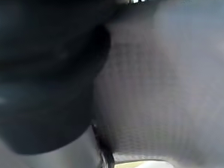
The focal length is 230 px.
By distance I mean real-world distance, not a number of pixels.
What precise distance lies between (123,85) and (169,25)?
0.077 ft

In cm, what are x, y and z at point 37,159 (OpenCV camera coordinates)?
(-2.0, 2.1, 6.6)

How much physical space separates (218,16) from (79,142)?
0.052m

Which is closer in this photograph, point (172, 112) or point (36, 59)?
point (36, 59)

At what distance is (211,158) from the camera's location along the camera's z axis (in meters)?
0.079

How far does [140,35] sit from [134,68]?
0.010 metres

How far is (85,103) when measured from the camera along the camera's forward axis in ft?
0.211

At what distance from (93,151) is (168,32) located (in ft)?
0.144

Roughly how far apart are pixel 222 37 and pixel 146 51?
2.1 centimetres

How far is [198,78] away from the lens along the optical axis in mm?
65

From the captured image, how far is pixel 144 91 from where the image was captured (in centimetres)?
7.1

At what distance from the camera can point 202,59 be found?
6.2 centimetres

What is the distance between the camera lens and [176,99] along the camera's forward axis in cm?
7.0

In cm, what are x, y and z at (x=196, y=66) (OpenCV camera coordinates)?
(2.4, -0.5, 6.3)

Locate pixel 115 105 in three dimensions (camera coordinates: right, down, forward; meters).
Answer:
(0.001, 0.007, 0.075)

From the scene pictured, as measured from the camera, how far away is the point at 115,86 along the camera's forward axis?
0.235ft

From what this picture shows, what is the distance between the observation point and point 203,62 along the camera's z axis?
62mm

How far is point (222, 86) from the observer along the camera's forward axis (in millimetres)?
64
